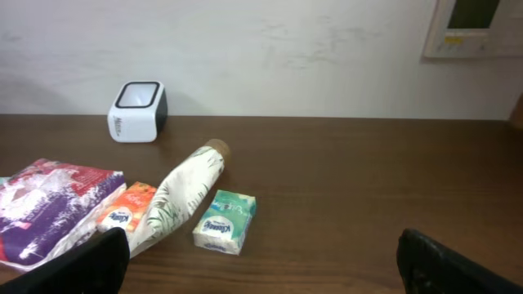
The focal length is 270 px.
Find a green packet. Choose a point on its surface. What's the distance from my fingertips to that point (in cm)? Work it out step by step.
Where the fingertips would meet: pixel (258, 243), depth: about 9.5 cm
Green packet: pixel (221, 229), depth: about 28.6 cm
Ahead = object depth - fingertip depth = 28.6 - 9.5 = 19.1 cm
Right of the fingertips: about -4.1 cm
Down from the fingertips: about 5.6 cm
Total distance = sqrt(ahead^2 + right^2 + down^2) = sqrt(19.1^2 + (-4.1)^2 + 5.6^2) = 20.3 cm
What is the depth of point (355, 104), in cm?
61.2
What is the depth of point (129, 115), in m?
0.492
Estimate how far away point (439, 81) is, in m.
0.581
